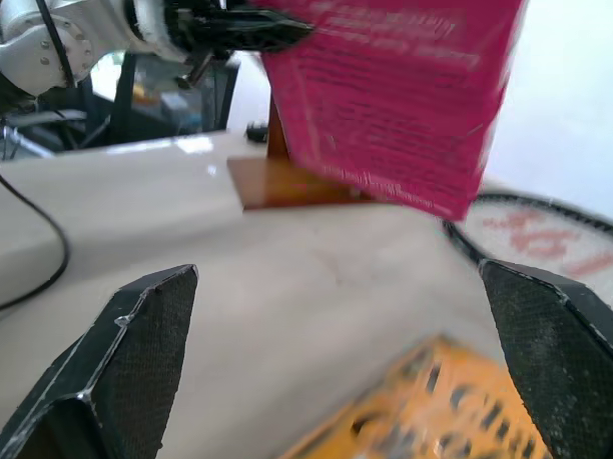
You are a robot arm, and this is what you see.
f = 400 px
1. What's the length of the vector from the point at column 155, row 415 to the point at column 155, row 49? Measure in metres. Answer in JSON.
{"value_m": 0.275}
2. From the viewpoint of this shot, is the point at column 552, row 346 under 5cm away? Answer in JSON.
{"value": false}
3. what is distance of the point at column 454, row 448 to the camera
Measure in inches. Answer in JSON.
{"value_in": 9.2}
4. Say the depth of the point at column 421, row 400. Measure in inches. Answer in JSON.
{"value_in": 10.2}
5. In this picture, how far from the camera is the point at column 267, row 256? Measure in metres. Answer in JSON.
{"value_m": 0.412}
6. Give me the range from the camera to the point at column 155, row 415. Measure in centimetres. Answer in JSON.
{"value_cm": 7.4}
